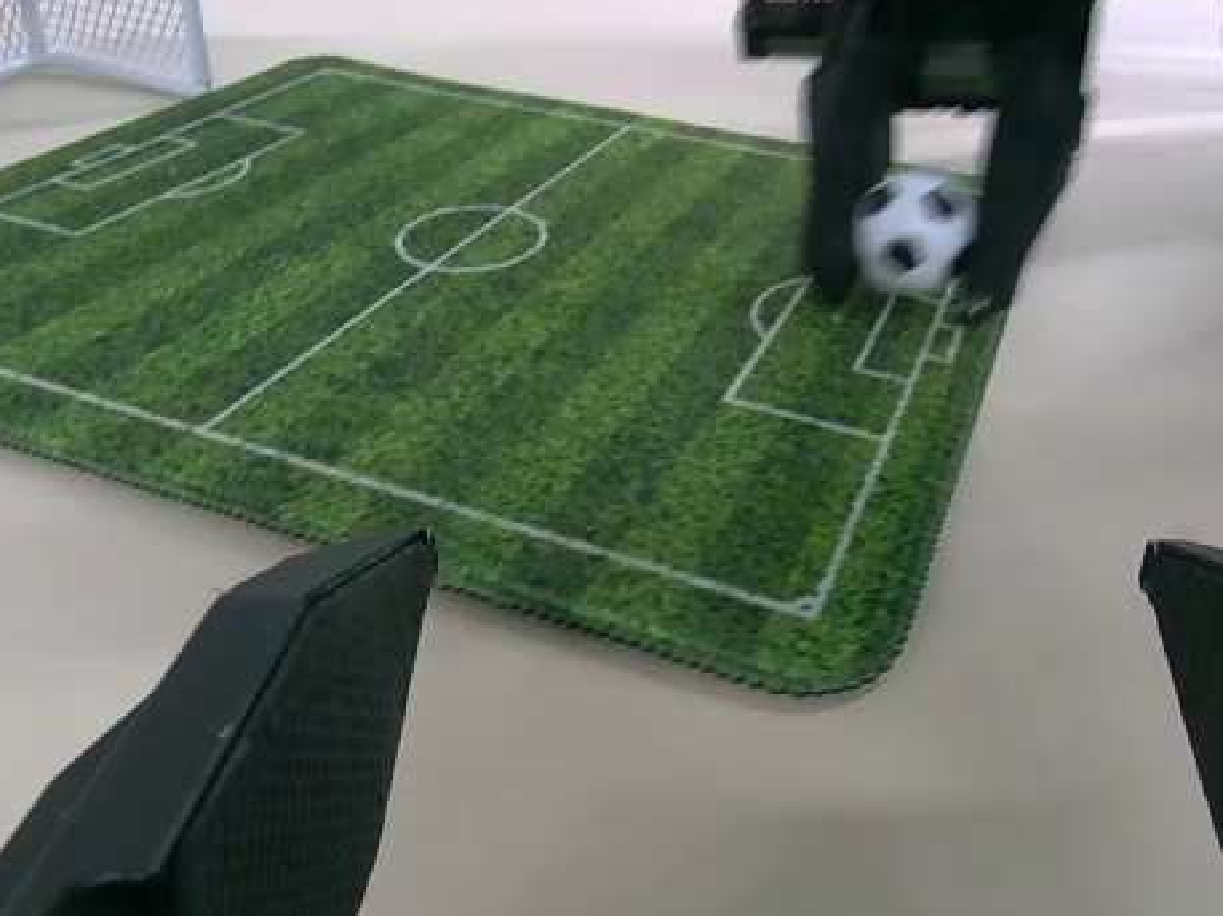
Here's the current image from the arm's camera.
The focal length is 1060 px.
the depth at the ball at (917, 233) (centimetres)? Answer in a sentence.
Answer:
The ball at (917, 233) lies at roughly 21.0 cm from the camera.
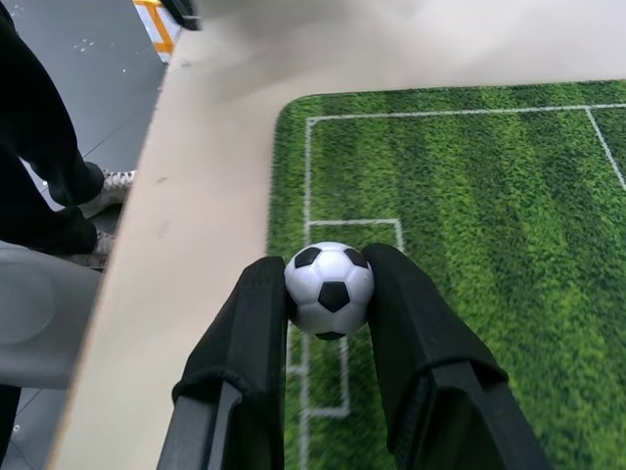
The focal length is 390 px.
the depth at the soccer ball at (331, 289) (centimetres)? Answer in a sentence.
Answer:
The soccer ball at (331, 289) lies at roughly 8.2 cm from the camera.
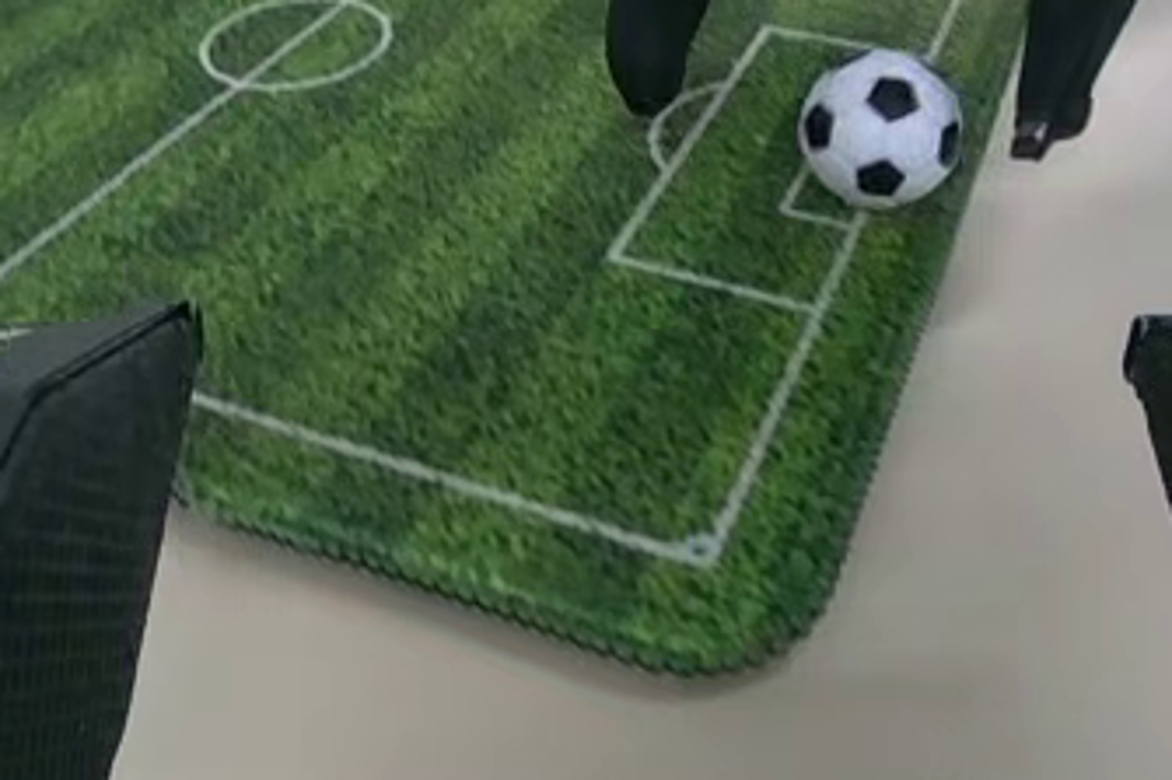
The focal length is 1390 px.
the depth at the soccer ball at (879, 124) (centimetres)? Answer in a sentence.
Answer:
The soccer ball at (879, 124) lies at roughly 19.2 cm from the camera.
